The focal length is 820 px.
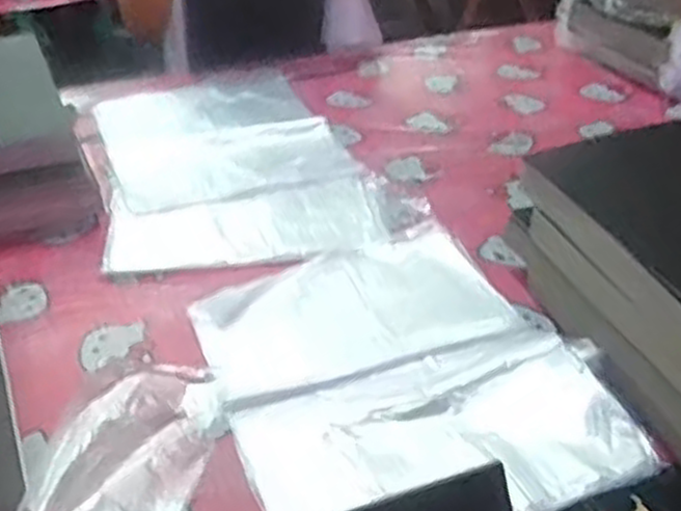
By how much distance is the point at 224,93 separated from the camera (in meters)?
1.39

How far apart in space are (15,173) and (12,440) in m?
0.50

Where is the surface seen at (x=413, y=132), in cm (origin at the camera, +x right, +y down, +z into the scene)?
(11.3, -18.6, 129.1)

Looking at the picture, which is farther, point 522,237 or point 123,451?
point 522,237

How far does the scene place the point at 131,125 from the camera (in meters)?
1.31

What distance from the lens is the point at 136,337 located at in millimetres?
850

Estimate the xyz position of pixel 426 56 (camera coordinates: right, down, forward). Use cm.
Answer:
(16.1, -36.9, 158.7)

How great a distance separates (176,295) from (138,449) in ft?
0.81

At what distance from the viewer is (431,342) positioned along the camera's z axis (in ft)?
2.73

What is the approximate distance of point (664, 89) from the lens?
1.39 metres

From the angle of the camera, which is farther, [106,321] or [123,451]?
[106,321]

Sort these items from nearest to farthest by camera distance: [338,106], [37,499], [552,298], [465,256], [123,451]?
[37,499]
[123,451]
[552,298]
[465,256]
[338,106]

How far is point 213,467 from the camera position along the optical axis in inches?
26.87

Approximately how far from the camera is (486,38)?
1724mm

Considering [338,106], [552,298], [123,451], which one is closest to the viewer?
[123,451]

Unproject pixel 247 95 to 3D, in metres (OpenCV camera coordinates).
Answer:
(-0.155, -0.262, 1.399)

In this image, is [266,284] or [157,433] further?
[266,284]

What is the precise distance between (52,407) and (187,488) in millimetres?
167

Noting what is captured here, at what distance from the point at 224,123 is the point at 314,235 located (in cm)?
38.2

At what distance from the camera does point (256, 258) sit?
0.97 m

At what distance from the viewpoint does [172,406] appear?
2.414ft

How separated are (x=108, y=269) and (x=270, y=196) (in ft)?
0.80

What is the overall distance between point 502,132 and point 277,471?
2.559 feet
